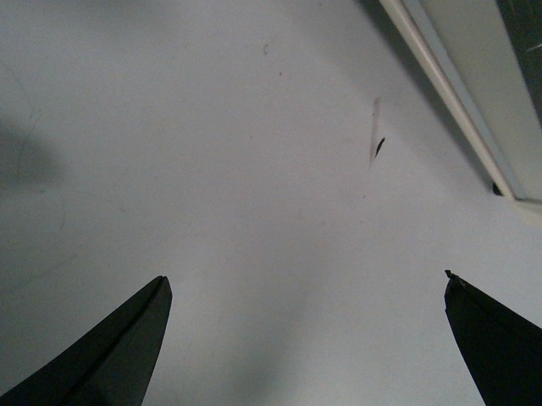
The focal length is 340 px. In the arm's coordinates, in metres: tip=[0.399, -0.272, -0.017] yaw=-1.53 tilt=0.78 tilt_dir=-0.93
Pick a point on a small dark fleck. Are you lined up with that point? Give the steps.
Small dark fleck: pixel (378, 146)
Where the gripper would land, going straight down: (200, 242)
Error right in the image ~ 0.120 m
Error up in the image ~ 0.048 m
Image right, in the arm's axes = (cos(yaw), sin(yaw)) = (cos(-1.53), sin(-1.53)) = (0.041, -0.999)
Image up, in the arm's axes = (-sin(yaw), cos(yaw)) = (0.999, 0.041)
Move = error right * image right + error up * image up = 0.120 * (0.041, -0.999) + 0.048 * (0.999, 0.041) = (0.053, -0.118) m
Target = tip + move = (0.399, -0.272) + (0.053, -0.118) = (0.452, -0.390) m
Length of the move = sqrt(0.053**2 + (-0.118)**2) = 0.129 m
Lined up (within 0.02 m)? 0.129 >= 0.02, so no
